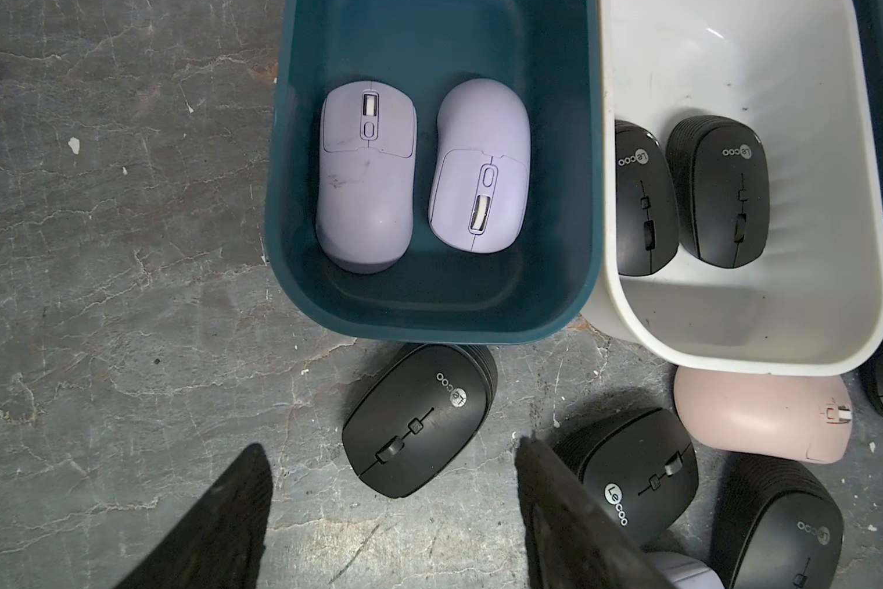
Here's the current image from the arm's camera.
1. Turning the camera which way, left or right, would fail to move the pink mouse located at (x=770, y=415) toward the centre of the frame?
left
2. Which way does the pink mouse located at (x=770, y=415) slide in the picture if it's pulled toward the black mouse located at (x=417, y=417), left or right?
left
